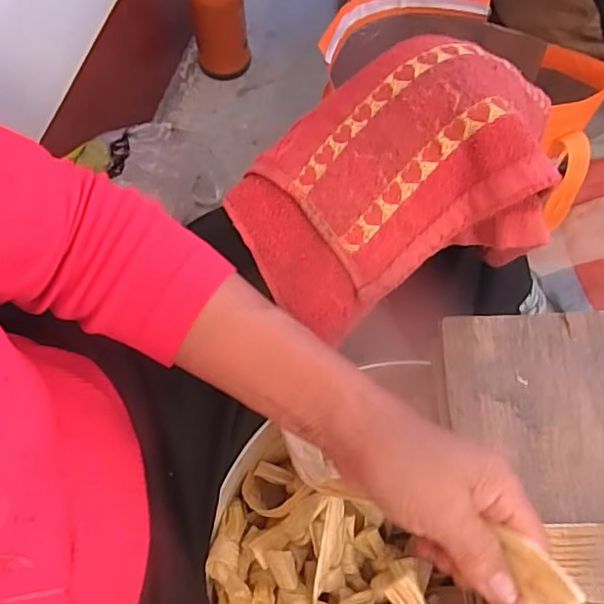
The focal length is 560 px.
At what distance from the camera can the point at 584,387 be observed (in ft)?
1.290

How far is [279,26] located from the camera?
37.55 inches

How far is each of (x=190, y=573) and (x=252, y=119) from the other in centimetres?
66.9

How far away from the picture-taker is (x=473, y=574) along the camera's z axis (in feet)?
0.883

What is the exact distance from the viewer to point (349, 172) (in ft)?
1.126

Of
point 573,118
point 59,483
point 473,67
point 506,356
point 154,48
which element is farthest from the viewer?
point 154,48

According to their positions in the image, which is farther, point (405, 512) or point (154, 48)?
point (154, 48)

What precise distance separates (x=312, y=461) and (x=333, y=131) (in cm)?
20.8

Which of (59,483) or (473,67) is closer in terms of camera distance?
(59,483)

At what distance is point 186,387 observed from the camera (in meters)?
0.384

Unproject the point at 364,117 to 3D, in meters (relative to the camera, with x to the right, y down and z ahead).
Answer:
(0.038, -0.113, 0.344)

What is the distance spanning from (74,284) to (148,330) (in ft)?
0.154

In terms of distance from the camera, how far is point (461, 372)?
39.4cm

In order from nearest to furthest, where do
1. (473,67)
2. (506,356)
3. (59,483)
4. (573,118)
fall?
(59,483) < (473,67) < (506,356) < (573,118)

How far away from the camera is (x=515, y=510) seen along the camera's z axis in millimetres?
275

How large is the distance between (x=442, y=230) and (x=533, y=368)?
0.409 ft

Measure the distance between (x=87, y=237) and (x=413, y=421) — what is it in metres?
0.197

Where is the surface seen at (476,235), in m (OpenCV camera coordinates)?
(0.117, -0.045, 0.377)

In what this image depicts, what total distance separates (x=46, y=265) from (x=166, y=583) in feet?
0.684

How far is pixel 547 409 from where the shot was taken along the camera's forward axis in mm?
387

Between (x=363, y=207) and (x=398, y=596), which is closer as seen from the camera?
(x=398, y=596)

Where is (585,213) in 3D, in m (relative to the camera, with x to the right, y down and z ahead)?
(0.327, -0.102, 0.649)

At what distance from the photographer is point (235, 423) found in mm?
388
